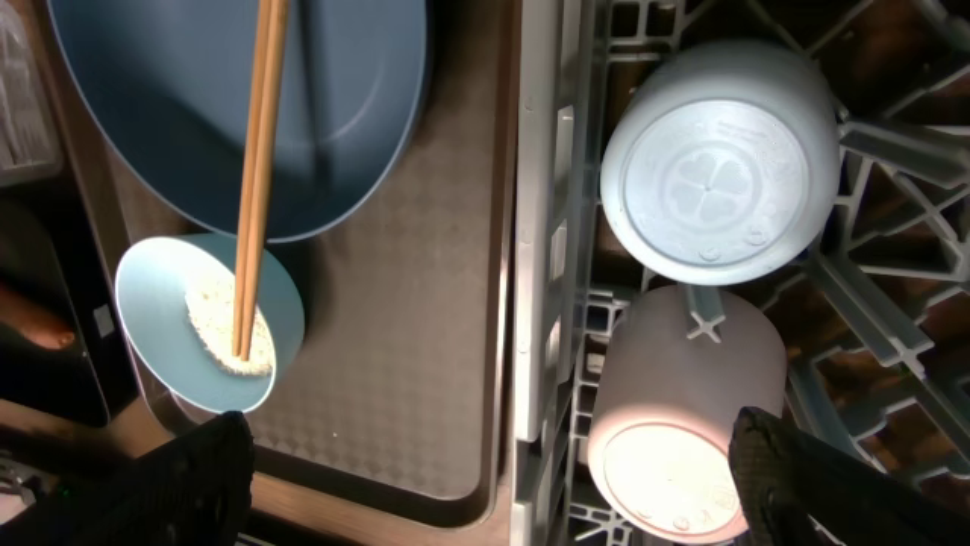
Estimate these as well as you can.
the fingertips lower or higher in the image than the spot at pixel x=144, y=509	Higher
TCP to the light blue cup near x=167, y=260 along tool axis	0.204 m
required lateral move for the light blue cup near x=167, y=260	Left
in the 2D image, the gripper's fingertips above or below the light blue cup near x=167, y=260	Below
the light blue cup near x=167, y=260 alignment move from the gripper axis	0.195 m to the left and 0.048 m down
